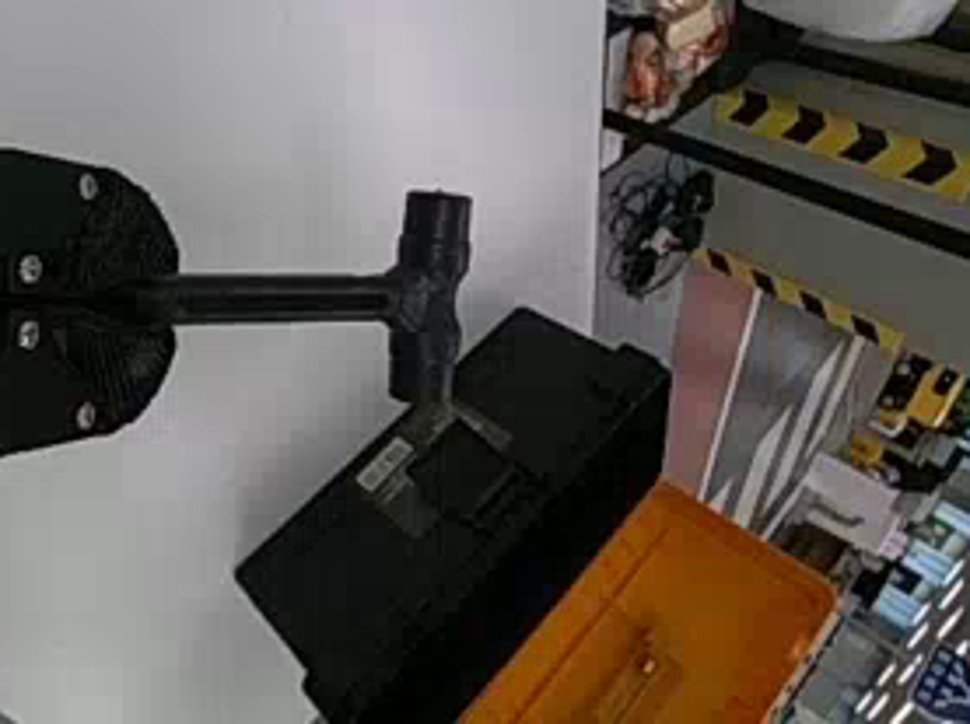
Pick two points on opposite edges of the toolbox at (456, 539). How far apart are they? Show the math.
True size ≈ 34.3 cm
Opposite edges: (306, 682), (650, 357)
Size in pixels = √((650 - 306)² + (682 - 357)²) = 473 px
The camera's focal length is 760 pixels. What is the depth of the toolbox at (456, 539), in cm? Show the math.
Distance = focal length × true size / size in pixels = 760 × 34.3 / 473 = 55.1 cm
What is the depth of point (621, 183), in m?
2.35
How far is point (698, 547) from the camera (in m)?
0.71
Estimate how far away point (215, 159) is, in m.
0.40
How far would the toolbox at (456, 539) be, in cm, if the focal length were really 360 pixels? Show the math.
Distance = focal length × true size / size in pixels = 360 × 34.3 / 473 = 26.1 cm
